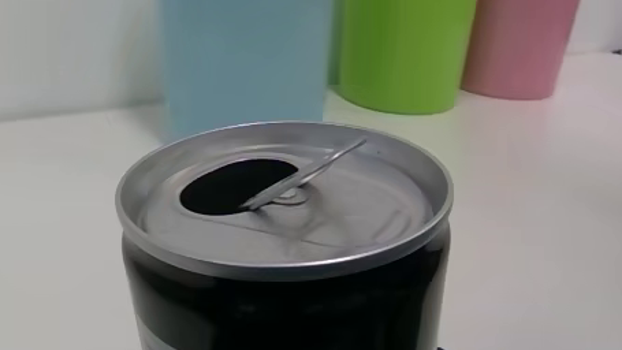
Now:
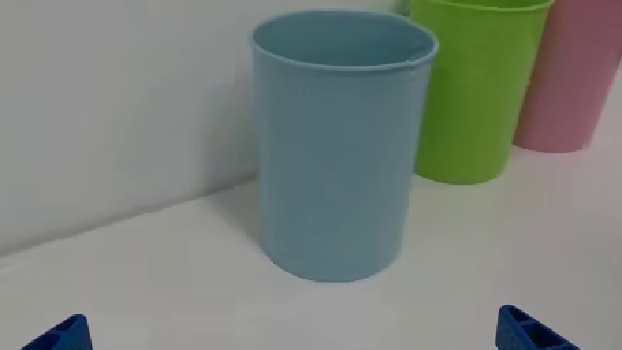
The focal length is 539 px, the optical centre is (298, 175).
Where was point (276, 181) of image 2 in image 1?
[167, 46]
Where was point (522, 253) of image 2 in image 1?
[456, 166]
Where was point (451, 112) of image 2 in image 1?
[389, 29]
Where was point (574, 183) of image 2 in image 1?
[529, 122]
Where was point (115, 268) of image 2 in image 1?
out of view
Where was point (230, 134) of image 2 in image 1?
[150, 42]
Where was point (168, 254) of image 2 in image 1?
[58, 146]
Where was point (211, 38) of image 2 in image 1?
out of view
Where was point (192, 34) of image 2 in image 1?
out of view
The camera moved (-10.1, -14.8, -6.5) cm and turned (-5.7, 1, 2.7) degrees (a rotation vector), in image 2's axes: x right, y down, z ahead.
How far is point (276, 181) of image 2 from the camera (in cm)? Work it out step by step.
Same point in image 1: (167, 46)
Lens distortion: small
Corrected for the turn = (167, 46) rotated by (5.7, -1, -2.7) degrees = (146, -6)
Disparity in y = -6 - 181 = -187 px
Pixels from centre = -6 - 175 = -181 px
Depth = (focal length × move down - pixels from centre × move ahead) / disparity = (539 × (-14.8) - (-181) × (-6.5)) / (-187) = (-7977.2 - 1176.5) / (-187) = -9153.7 / (-187) = 49.0 cm
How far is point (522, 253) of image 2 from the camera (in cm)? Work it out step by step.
Same point in image 1: (456, 166)
Lens distortion: small
Corrected for the turn = (456, 166) rotated by (5.7, -1, -2.7) degrees = (445, 105)
Disparity in y = 105 - 253 = -148 px
Pixels from centre = 105 - 175 = -70 px
Depth = (focal length × move down - pixels from centre × move ahead) / disparity = (539 × (-14.8) - (-70) × (-6.5)) / (-148) = (-7977.2 - 455) / (-148) = -8432.2 / (-148) = 57.0 cm
